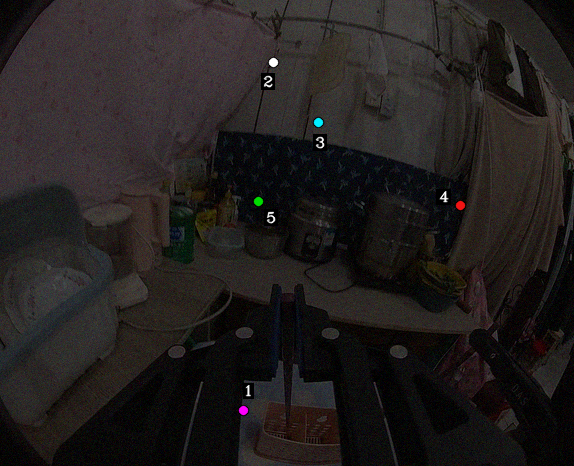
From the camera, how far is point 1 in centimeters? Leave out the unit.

32.4

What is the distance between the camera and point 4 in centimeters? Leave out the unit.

95.4

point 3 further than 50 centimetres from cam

yes

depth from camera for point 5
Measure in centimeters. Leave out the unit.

122.2

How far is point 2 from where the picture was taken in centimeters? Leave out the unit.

101.7

